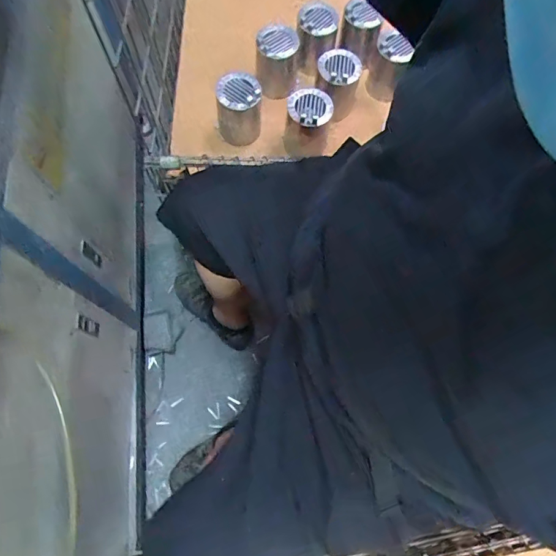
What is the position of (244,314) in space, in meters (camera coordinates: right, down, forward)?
(-0.079, 0.086, 1.002)

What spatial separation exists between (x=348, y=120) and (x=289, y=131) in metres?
0.186

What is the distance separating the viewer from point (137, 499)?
91.6 centimetres

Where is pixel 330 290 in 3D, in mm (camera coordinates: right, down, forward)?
(53, 13, 426)

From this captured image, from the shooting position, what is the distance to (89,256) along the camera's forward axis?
0.794 metres

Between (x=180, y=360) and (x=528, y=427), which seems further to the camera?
(x=180, y=360)

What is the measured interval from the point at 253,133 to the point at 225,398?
682 mm

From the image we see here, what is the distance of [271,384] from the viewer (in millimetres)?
542

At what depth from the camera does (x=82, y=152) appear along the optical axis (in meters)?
1.173

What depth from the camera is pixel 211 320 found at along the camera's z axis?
1.131 metres

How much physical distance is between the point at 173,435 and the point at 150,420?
0.230 ft

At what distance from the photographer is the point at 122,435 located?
929 mm

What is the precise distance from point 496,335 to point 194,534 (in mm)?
535

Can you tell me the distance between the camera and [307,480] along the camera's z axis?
50.0cm

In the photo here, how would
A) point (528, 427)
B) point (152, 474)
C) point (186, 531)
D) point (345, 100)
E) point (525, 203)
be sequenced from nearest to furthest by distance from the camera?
point (525, 203)
point (528, 427)
point (186, 531)
point (345, 100)
point (152, 474)

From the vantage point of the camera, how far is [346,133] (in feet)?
3.169

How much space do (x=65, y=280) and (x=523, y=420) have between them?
2.164 ft

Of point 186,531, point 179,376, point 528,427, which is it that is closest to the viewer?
point 528,427

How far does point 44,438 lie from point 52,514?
4.39 inches

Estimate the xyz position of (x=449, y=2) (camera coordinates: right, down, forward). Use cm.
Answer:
(12.2, -19.5, 30.0)

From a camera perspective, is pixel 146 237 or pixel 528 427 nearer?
pixel 528 427

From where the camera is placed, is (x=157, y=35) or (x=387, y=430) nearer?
(x=387, y=430)

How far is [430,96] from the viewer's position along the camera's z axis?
1.090ft
